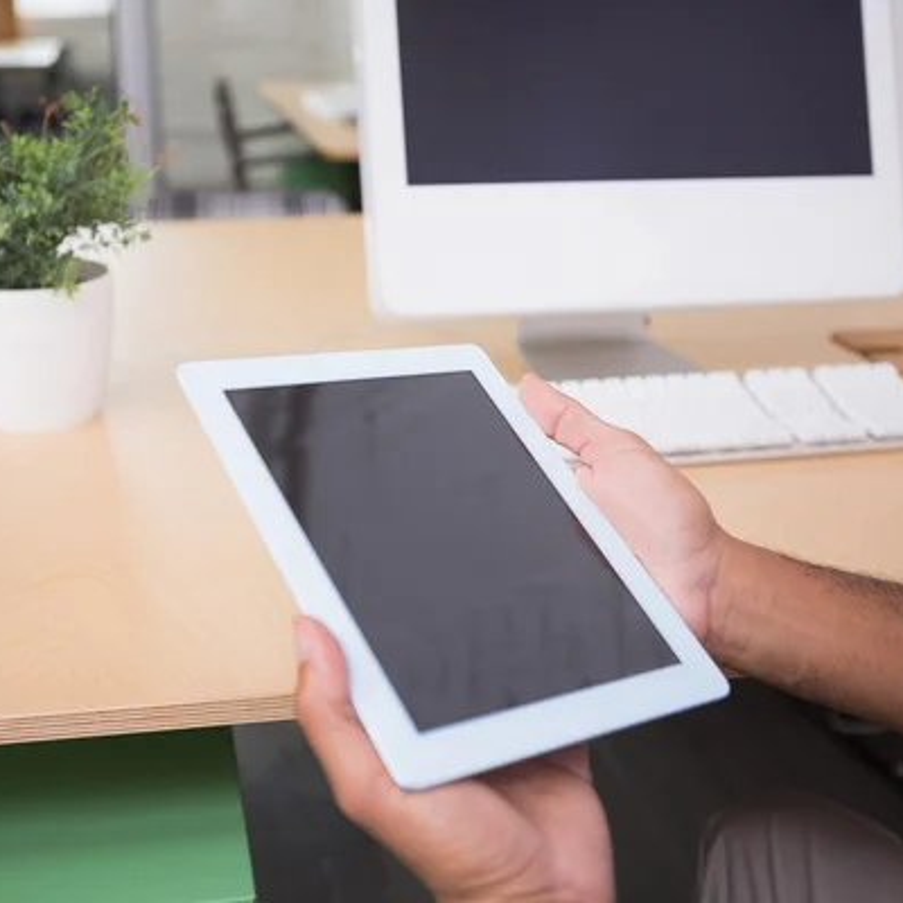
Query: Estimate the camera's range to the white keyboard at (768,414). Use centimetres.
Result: 134.5 cm.
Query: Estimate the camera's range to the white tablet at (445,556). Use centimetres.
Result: 104.3 cm.
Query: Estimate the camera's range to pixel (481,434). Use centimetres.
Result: 111.0 cm.
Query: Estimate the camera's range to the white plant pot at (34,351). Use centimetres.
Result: 131.7 cm.
